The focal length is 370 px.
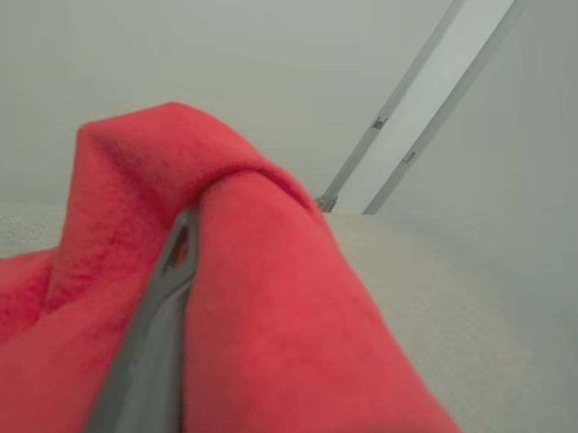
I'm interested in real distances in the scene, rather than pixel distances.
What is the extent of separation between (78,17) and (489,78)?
0.956 m

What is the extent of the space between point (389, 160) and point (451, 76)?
0.281 metres

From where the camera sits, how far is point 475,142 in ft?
3.470

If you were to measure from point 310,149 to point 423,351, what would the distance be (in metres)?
0.717

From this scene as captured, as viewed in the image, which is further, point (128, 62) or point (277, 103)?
point (277, 103)

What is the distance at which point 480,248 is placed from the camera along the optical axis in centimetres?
97.5

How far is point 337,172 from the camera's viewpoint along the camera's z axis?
3.969 feet

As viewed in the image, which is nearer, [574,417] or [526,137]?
[574,417]

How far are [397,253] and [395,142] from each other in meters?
0.688

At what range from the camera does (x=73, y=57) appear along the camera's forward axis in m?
0.465

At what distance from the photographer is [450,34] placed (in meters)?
1.051

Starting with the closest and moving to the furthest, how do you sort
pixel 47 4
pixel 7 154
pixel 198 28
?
pixel 47 4 → pixel 7 154 → pixel 198 28

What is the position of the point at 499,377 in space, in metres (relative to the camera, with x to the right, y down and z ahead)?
(0.207, 0.161, 0.414)

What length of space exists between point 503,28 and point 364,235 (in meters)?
0.783

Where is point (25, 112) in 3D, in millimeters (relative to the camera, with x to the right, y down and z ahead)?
(-380, -152, 463)

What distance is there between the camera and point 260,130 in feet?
2.728

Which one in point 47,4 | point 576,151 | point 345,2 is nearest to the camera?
point 47,4

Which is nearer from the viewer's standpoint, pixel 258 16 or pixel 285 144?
pixel 258 16

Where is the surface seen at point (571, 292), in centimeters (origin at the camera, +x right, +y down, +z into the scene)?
(56.0, 15.1, 84.8)

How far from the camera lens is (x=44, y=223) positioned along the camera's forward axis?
28.6 cm

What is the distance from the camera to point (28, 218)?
28.4 cm

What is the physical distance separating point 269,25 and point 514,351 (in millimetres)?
620

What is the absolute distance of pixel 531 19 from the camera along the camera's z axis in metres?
0.968
